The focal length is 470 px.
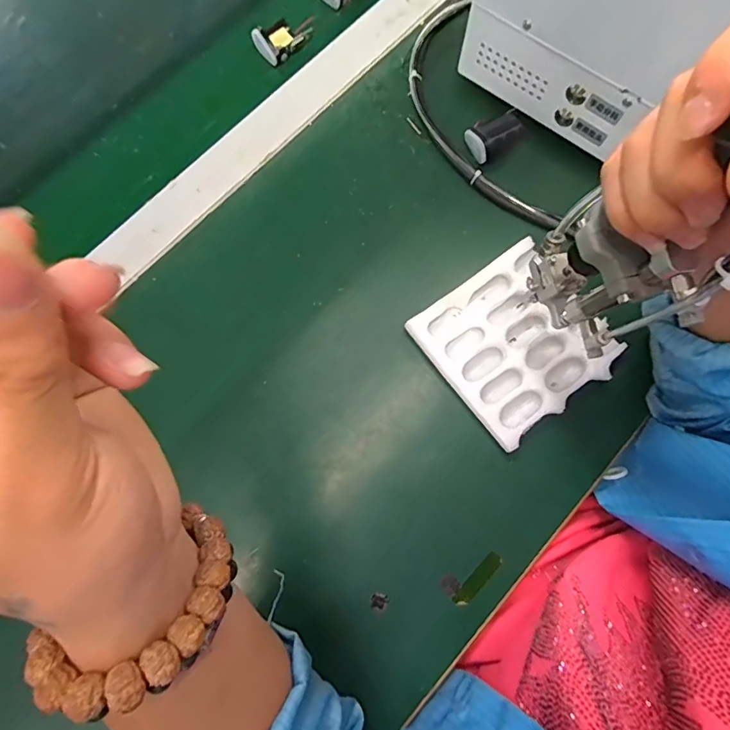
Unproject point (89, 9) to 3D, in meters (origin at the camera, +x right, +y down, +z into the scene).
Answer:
(-0.296, -0.383, 0.507)

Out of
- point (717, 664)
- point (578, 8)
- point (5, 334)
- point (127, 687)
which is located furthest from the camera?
point (578, 8)

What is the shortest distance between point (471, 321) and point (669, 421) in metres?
0.167

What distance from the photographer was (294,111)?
0.460 m

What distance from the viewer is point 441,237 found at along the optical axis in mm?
425

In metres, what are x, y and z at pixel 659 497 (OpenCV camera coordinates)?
(0.205, 0.092, 0.328)

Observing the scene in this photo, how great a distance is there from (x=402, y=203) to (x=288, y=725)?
0.391m

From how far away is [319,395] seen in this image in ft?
1.298

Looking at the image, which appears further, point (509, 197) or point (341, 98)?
point (341, 98)

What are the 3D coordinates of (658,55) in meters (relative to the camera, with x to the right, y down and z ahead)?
(0.205, -0.216, 0.330)

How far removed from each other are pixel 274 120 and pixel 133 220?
0.165 meters

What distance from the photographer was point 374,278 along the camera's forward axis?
0.417 metres

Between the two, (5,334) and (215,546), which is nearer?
(5,334)

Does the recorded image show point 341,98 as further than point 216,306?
Yes

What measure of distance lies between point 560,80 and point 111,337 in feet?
1.363

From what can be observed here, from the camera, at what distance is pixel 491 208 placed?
43.3 cm

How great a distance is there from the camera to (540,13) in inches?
14.13

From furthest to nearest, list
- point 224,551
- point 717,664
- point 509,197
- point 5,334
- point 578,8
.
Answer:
point 509,197, point 578,8, point 717,664, point 224,551, point 5,334

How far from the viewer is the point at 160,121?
0.471m

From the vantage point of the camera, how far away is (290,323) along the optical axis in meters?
0.406

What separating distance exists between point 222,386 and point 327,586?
0.174m

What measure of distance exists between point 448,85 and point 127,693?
20.03 inches

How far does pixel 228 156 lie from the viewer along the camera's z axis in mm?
446
